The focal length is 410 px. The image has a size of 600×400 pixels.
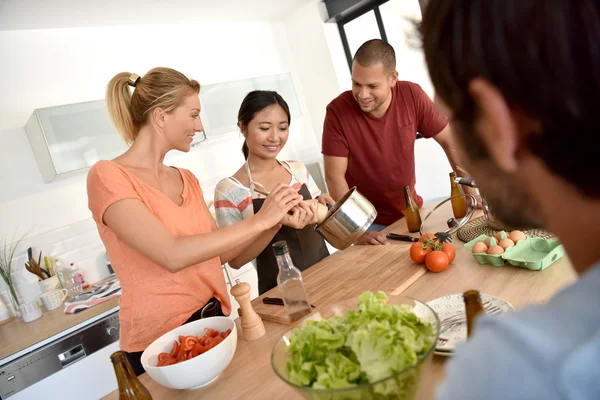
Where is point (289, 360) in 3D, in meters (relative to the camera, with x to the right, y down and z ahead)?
(-0.02, 0.28, 0.72)

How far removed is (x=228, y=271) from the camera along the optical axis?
3.31 m

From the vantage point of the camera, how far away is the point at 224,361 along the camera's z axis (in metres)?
0.95

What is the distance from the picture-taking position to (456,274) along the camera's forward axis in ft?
3.96

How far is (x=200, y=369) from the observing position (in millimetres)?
908

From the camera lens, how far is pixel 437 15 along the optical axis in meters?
0.45

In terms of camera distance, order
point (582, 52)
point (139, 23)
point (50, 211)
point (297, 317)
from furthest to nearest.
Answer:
1. point (139, 23)
2. point (50, 211)
3. point (297, 317)
4. point (582, 52)

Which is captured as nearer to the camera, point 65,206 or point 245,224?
point 245,224

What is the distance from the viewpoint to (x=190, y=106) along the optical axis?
1461 millimetres

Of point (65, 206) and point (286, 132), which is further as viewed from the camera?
point (65, 206)

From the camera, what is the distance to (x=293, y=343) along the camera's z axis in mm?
726

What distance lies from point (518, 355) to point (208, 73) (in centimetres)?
408

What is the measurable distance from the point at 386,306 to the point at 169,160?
10.5 feet

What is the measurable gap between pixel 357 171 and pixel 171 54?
7.87 ft

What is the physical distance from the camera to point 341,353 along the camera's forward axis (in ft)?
2.23

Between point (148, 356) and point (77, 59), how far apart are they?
295cm

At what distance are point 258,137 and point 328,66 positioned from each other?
271 centimetres

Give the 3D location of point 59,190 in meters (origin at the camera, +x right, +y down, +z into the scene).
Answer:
(-1.76, -0.07, 2.99)

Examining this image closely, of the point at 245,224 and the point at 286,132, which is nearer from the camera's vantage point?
the point at 245,224

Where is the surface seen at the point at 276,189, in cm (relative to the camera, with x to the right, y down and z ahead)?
(-8, -3, 135)

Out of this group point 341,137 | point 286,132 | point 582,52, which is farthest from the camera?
point 341,137

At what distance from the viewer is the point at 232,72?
420 cm

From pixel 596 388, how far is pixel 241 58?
4345 mm
